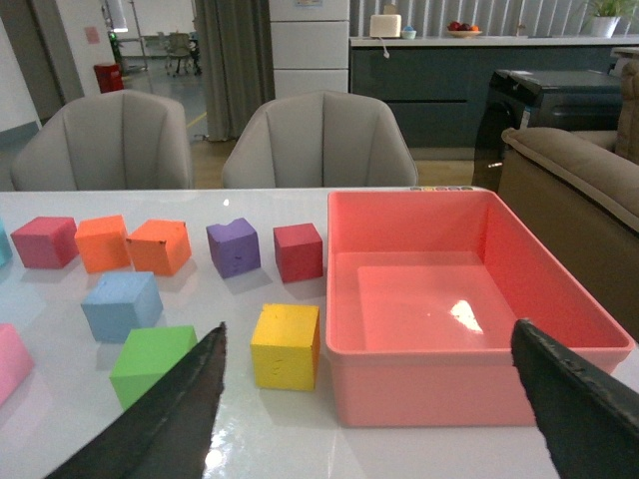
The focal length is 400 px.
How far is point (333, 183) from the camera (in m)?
1.07
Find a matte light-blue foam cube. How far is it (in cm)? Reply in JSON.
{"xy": [5, 248], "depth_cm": 62.5}
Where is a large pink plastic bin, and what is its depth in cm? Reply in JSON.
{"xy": [435, 271], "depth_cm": 58.8}
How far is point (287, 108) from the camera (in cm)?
100.3
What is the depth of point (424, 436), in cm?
36.3
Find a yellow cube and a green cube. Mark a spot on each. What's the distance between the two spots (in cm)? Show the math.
Yellow cube: at (285, 343), depth ≈ 37.5 cm
Green cube: at (152, 349), depth ≈ 37.0 cm
Offset across the image ≈ 12.4 cm
Depth offset = 37.5 − 37.0 = 0.5 cm
Total distance = √(offset across the image² + depth offset²) = √(12.4² + 0.5²) = 12.4 cm
